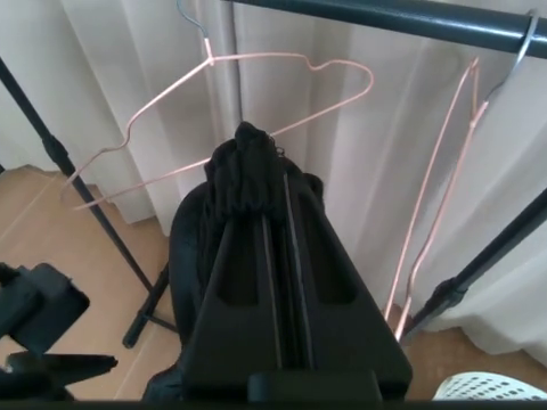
Measured from the camera, point (x=422, y=50) is 56.9 centimetres away.
Out of point (x=499, y=311) and point (x=288, y=67), closest to the camera is point (x=288, y=67).
The depth of point (x=154, y=229) is 158.9 centimetres.
